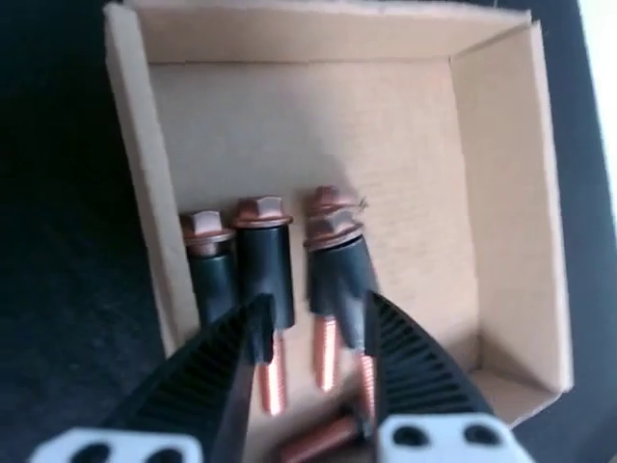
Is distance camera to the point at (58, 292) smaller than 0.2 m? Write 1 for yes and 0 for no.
1
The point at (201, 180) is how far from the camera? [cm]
15.9 cm
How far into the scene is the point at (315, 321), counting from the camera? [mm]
178 mm
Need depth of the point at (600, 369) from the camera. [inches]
10.6 in
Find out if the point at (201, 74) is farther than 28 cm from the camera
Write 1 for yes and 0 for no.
0
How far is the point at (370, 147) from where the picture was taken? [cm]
19.4 cm
